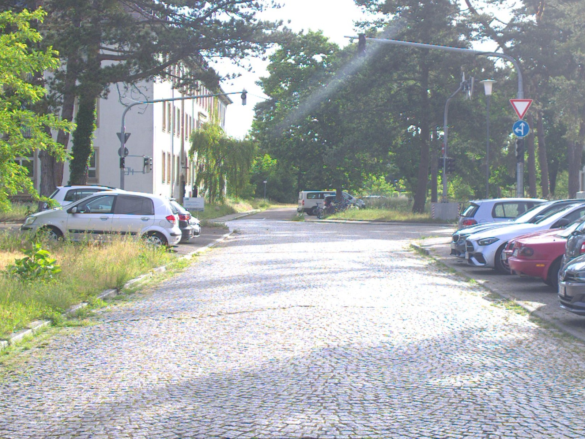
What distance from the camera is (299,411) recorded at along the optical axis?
884 cm

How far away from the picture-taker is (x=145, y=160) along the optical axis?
7867cm

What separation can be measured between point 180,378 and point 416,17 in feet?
211

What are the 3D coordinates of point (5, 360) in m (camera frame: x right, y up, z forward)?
(-2.73, -1.33, 11.91)

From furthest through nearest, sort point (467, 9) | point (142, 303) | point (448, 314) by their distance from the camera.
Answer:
point (467, 9) → point (142, 303) → point (448, 314)

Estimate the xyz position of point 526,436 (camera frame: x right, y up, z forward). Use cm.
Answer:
(151, -139, 810)

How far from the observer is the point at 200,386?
997cm

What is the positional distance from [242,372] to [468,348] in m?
3.10

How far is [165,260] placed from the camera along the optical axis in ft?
83.0

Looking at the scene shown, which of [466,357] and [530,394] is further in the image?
[466,357]

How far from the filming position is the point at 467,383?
10.2 m

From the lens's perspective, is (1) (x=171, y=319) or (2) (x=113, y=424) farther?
(1) (x=171, y=319)

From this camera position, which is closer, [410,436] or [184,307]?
[410,436]

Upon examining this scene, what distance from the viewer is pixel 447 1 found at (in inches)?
2729

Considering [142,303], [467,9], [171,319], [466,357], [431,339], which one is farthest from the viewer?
[467,9]

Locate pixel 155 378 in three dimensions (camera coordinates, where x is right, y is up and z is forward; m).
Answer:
(-1.15, -1.32, 10.45)

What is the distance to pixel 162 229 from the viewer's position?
2958cm

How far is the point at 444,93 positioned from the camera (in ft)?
242

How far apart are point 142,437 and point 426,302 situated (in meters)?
10.7

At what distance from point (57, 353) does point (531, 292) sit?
10.5 meters

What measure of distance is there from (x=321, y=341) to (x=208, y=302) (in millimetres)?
4784

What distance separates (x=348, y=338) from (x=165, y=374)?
2978mm

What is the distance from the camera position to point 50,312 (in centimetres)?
1467
